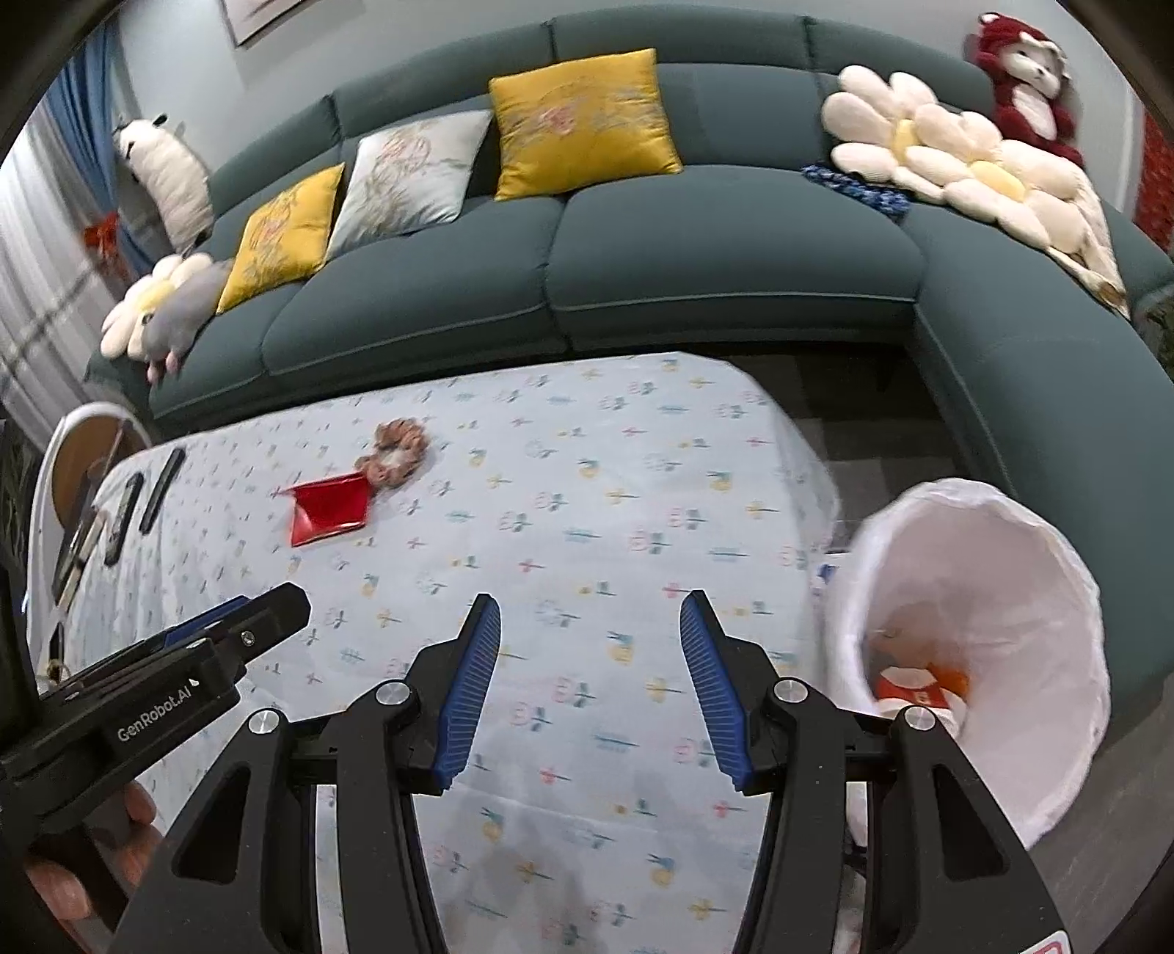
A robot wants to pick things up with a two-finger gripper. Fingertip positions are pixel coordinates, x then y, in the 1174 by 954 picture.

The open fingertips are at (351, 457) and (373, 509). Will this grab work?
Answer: Yes

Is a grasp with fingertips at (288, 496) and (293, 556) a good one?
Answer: No

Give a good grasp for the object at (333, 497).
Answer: [[355, 454], [368, 510]]

